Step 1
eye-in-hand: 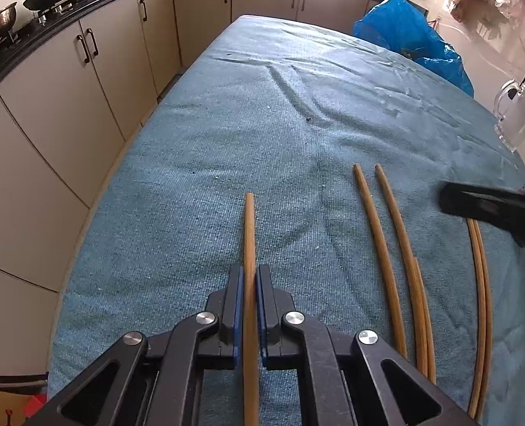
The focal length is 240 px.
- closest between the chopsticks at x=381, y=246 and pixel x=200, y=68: the chopsticks at x=381, y=246
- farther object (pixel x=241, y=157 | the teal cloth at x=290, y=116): the teal cloth at x=290, y=116
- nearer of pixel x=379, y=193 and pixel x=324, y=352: pixel x=324, y=352
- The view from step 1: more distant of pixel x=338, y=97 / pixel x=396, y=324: pixel x=338, y=97
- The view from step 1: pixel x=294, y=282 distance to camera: 5 in
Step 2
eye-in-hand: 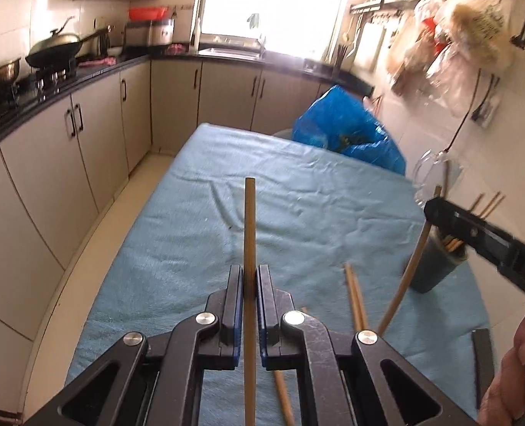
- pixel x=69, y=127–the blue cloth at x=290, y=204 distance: 36 in
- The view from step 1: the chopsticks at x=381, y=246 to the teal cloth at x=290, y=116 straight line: 5 in
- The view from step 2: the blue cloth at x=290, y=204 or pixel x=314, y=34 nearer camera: the blue cloth at x=290, y=204
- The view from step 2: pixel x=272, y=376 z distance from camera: 8 in
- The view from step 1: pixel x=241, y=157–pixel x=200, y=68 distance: 6 in
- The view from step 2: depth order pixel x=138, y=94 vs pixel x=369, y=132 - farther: pixel x=138, y=94
